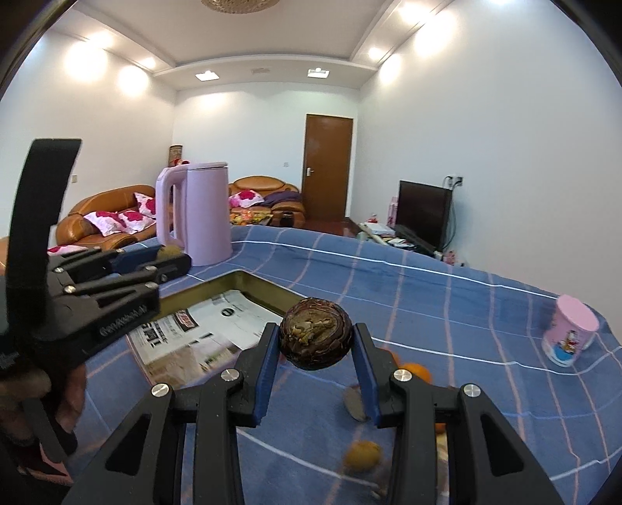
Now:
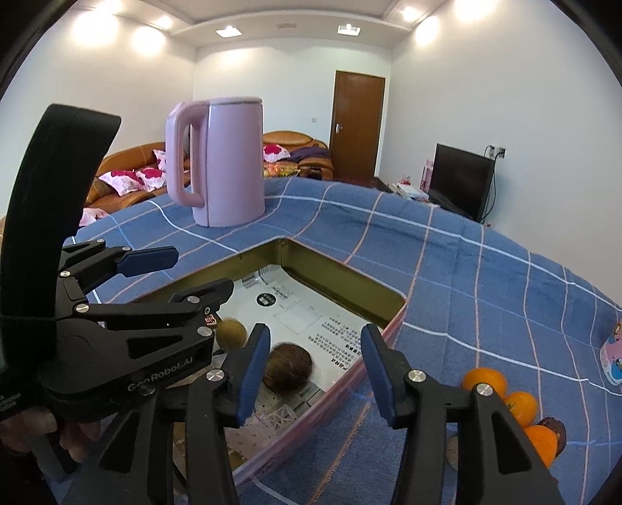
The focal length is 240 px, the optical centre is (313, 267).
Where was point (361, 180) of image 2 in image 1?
[332, 222]
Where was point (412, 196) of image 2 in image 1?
[378, 233]
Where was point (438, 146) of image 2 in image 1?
[401, 182]
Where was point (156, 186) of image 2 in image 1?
[137, 229]
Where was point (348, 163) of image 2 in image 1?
[319, 205]
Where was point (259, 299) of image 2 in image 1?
[223, 312]
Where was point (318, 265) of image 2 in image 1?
[262, 288]
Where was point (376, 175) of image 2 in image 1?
[347, 215]
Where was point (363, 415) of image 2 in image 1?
[286, 378]
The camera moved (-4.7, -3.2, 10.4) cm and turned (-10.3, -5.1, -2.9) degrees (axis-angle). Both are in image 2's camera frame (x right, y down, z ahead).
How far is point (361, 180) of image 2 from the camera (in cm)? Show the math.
Same point in image 1: (332, 222)
Lens distortion: small
With the camera's turn undone = (332, 222) rotated by (10.3, 5.1, 2.9) degrees = (359, 176)
Parallax in y = 176 − 180 = -4 px, too small to triangulate
Estimated depth ≈ 420.3 cm
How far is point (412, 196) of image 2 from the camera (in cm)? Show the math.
Same point in image 1: (378, 233)
Lens distortion: too large to triangulate
Estimated depth ≈ 187.1 cm
